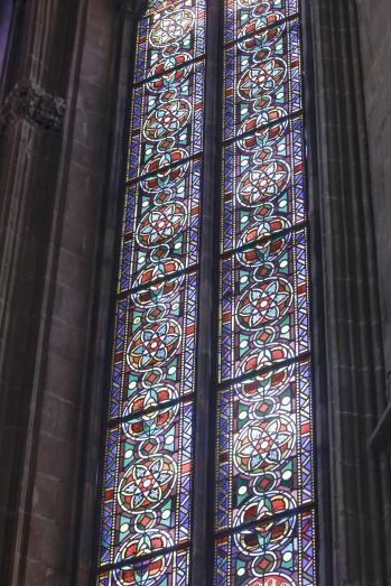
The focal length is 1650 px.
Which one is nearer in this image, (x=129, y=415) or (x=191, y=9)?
(x=129, y=415)

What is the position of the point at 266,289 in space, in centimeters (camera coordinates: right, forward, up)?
(53, 1248, 3)

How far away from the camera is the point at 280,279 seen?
1247 cm

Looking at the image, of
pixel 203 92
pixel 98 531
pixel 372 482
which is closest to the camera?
pixel 372 482

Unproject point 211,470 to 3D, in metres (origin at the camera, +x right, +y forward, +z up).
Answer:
(0.11, 11.70, -1.26)

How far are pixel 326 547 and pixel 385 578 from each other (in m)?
0.96

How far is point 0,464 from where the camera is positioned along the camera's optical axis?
12.0m

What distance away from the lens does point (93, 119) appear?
14581 mm

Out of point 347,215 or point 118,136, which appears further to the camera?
point 118,136

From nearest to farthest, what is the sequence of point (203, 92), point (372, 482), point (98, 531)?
point (372, 482), point (98, 531), point (203, 92)

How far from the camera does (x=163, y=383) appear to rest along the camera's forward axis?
41.1ft

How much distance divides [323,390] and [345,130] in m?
2.05

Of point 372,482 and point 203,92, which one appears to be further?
point 203,92

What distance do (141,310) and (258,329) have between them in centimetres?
124

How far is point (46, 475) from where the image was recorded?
39.5 feet

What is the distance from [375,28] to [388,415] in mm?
3562

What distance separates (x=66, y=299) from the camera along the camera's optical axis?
13.1 metres

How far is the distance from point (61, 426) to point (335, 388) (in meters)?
2.60

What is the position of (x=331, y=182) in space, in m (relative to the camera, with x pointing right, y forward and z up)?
(0.98, 11.87, 0.80)

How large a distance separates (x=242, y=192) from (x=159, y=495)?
276cm

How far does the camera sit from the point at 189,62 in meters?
14.8

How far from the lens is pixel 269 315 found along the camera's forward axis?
1229 cm

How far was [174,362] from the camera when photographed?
12.6 meters
